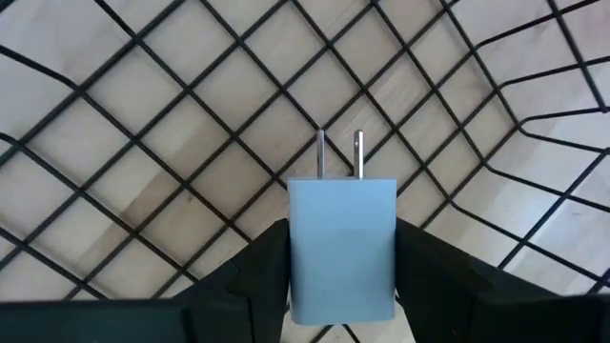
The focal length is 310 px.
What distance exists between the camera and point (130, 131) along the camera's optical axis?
110 mm

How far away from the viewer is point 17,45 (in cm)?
9.7

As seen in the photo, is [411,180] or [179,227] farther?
[411,180]

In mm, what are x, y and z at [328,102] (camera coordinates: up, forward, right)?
(30, 128, 9)

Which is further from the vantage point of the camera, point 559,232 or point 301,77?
point 559,232

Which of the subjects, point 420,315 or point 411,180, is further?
point 411,180

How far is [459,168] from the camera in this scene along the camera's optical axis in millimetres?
151

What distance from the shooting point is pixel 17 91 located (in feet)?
0.327

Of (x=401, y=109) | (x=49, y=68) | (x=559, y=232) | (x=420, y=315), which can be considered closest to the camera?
(x=420, y=315)

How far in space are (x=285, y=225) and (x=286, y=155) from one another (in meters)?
0.037

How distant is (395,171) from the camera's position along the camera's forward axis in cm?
14.2

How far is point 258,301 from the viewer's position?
6.4 cm

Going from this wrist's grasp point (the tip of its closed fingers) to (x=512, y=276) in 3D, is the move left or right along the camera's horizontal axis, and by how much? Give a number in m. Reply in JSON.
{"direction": "right", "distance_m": 0.033}

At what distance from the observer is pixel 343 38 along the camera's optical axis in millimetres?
126

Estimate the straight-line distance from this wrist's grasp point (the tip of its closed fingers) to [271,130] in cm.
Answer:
4.6

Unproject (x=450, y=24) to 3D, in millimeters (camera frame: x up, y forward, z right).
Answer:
(68, 138, 64)

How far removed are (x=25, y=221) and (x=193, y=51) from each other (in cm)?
8.4

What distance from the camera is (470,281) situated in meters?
0.063

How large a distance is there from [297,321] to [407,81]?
0.107 m

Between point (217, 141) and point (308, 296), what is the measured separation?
0.066 meters

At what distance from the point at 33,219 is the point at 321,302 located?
10.4 centimetres

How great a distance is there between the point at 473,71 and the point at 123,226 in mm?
165

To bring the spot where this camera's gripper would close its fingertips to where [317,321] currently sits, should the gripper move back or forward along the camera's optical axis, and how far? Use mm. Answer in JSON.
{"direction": "back", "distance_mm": 19}

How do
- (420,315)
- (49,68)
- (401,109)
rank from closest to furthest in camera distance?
1. (420,315)
2. (49,68)
3. (401,109)

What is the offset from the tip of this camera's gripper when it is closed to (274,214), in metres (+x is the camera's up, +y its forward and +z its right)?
(0.002, 0.019, -0.024)

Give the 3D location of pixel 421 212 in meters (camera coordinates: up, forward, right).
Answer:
(-0.018, 0.149, 0.055)

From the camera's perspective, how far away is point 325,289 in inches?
3.55
